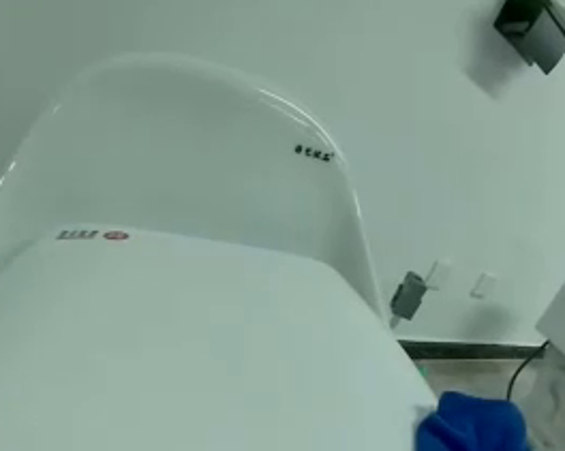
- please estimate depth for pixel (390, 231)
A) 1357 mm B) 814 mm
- B) 814 mm
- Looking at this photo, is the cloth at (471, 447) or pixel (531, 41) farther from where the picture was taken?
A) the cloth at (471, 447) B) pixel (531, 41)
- B) pixel (531, 41)
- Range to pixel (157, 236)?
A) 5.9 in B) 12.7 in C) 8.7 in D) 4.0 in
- B) 12.7 in
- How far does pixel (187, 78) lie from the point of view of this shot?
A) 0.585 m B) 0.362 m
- B) 0.362 m
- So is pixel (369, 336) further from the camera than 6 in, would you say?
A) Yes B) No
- A) Yes
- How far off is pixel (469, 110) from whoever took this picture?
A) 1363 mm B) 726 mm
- B) 726 mm
